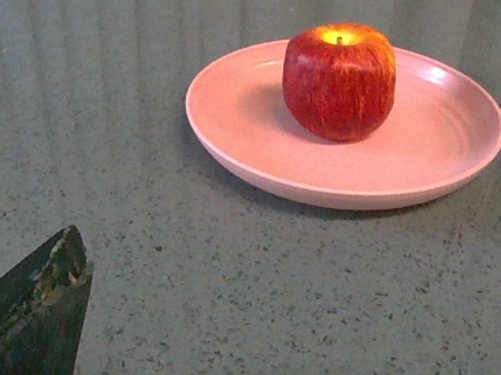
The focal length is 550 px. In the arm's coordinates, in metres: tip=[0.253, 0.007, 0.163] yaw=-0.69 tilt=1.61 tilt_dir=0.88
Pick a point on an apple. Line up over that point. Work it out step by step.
Apple: at (338, 82)
Spot straight below the gripper: below the image
Offset right in the image: about 0.042 m
Offset up in the image: about 0.202 m
Image right, in the arm's axes = (cos(yaw), sin(yaw)) = (cos(-0.69), sin(-0.69)) = (0.771, -0.637)
Image up, in the arm's axes = (-sin(yaw), cos(yaw)) = (0.637, 0.771)
Move = offset right * image right + offset up * image up = 0.042 * (0.771, -0.637) + 0.202 * (0.637, 0.771) = (0.161, 0.129) m
Target = tip + move = (0.253, 0.007) + (0.161, 0.129) = (0.414, 0.136) m
Length of the move = sqrt(0.161^2 + 0.129^2) = 0.206 m
Lined up to begin with (within 0.02 m)? 0.206 >= 0.02, so no
